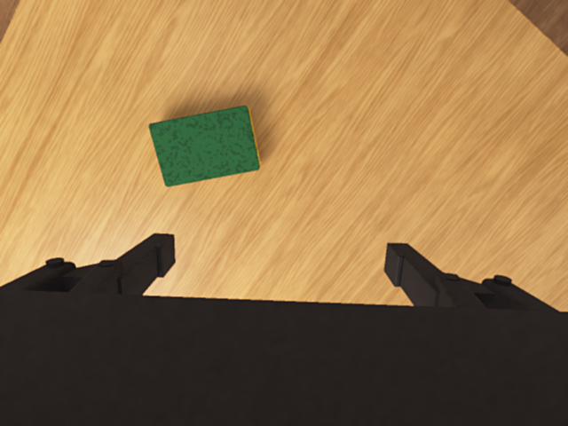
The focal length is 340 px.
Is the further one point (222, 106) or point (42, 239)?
point (42, 239)

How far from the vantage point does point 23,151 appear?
36.8 centimetres

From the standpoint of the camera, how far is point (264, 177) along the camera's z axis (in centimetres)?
38.3

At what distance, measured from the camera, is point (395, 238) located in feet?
1.337

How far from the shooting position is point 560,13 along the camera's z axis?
3.693 ft

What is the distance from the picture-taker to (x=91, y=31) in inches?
13.35

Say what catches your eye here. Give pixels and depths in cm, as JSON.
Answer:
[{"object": "sponge", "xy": [205, 145], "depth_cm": 34.3}]

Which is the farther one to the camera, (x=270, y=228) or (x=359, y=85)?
(x=270, y=228)

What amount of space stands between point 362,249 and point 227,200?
171 millimetres

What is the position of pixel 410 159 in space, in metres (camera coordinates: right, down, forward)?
(0.142, -0.060, 0.383)

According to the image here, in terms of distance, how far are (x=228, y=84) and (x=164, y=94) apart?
0.222 ft

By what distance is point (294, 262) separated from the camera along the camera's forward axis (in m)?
0.412

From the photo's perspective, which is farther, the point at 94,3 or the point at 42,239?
the point at 42,239

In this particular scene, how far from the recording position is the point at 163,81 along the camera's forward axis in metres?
0.353

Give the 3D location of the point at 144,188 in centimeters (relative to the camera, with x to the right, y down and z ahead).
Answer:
(-15.7, -2.7, 38.3)

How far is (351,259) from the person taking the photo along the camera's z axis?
41.3 cm

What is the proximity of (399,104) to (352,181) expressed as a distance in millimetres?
96

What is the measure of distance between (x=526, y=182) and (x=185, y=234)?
1.310 ft
